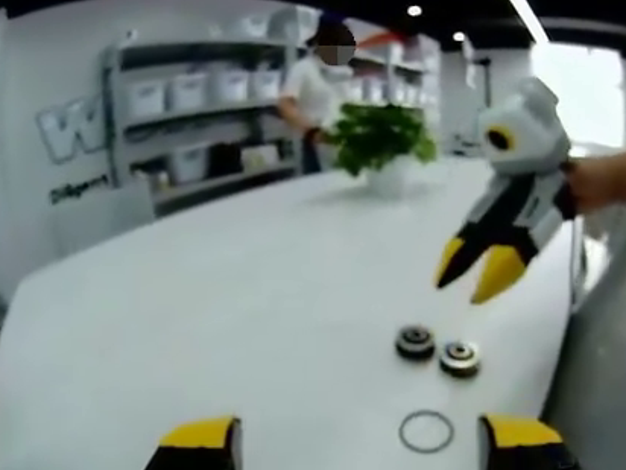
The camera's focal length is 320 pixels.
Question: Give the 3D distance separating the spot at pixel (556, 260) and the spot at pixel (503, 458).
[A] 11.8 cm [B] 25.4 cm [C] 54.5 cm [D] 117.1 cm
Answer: [C]

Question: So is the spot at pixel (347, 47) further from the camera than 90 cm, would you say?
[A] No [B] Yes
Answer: [B]

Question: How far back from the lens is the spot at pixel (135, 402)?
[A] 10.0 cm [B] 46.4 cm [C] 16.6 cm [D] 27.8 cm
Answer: [D]

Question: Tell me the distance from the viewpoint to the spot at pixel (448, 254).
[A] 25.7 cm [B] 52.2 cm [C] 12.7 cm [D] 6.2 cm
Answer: [A]

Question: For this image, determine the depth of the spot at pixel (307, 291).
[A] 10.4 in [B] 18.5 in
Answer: [B]

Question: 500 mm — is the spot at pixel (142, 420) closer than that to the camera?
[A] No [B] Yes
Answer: [B]

